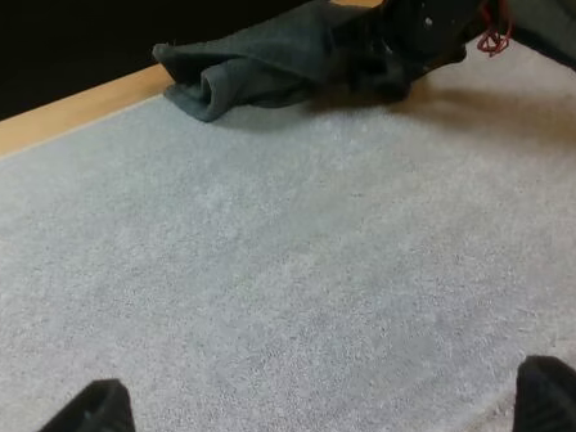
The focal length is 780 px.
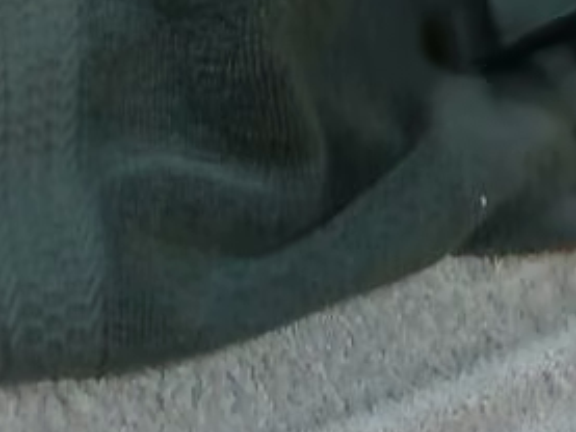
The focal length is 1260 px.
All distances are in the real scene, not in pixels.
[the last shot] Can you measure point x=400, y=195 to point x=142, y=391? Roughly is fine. approximately 0.10 meters
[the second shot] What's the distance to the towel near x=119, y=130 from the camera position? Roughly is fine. approximately 0.35 meters
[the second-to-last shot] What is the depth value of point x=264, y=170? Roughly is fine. approximately 0.66 meters
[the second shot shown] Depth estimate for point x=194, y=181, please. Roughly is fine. approximately 0.35 meters
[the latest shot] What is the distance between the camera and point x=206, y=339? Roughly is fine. approximately 0.33 meters
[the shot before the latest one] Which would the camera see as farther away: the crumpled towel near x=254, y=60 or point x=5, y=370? the crumpled towel near x=254, y=60
